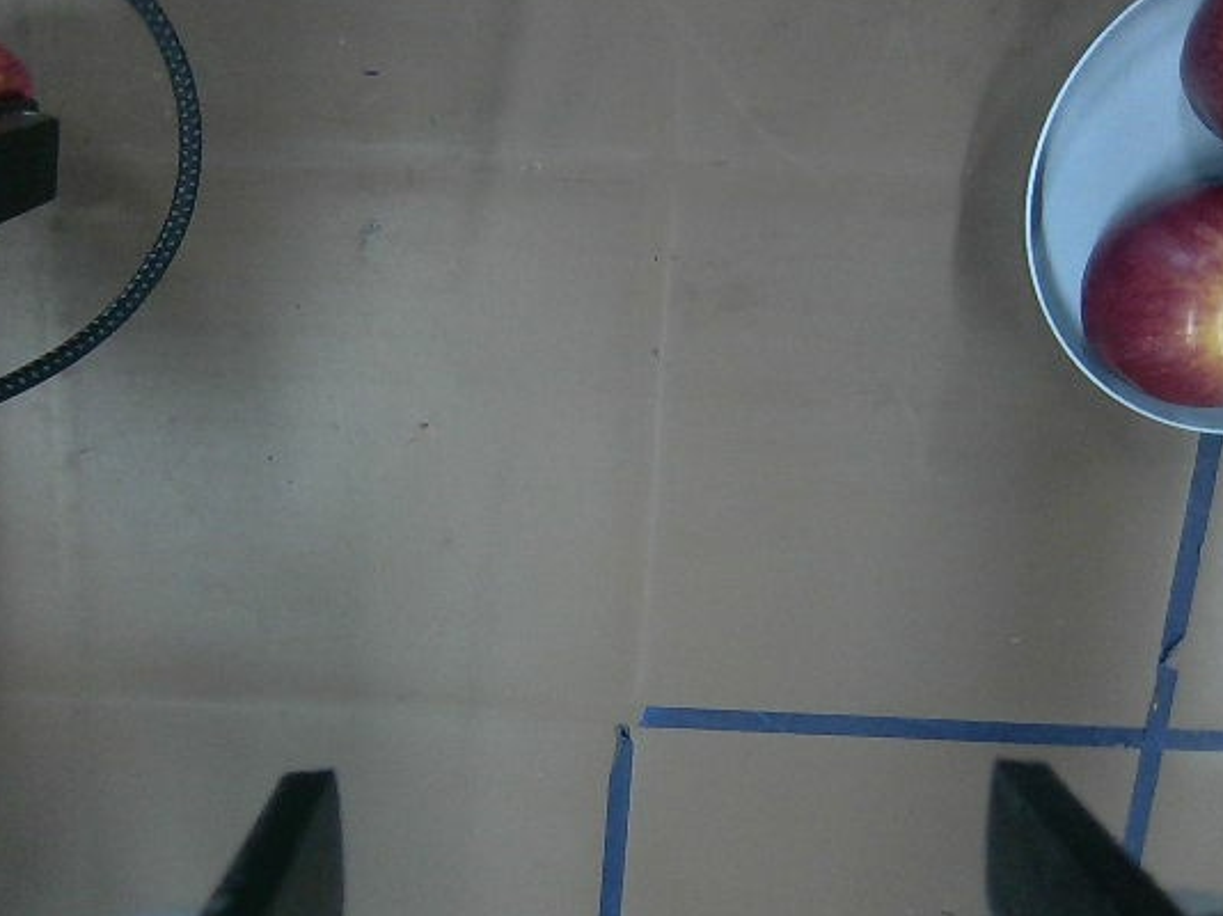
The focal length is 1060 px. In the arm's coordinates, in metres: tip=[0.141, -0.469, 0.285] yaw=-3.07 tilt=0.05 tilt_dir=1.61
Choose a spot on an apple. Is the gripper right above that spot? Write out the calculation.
Apple: pixel (1198, 280)
Where the gripper would land: (614, 442)
Error right in the picture ≈ 0.197 m
Error up in the picture ≈ 0.064 m
Picture right, in the arm's axes = (cos(yaw), sin(yaw)) = (cos(-3.07), sin(-3.07)) = (-0.997, -0.072)
Picture up, in the arm's axes = (-sin(yaw), cos(yaw)) = (0.072, -0.997)
Move = error right × picture right + error up × picture up = 0.197 × (-0.997, -0.072) + 0.064 × (0.072, -0.997) = (-0.192, -0.078) m
Goal = tip + move = (0.141, -0.469) + (-0.192, -0.078) = (-0.051, -0.547) m
Length of the move = √((-0.192)² + (-0.078)²) = 0.207 m
Lined up (within 0.02 m)? 0.207 ≥ 0.02, so no
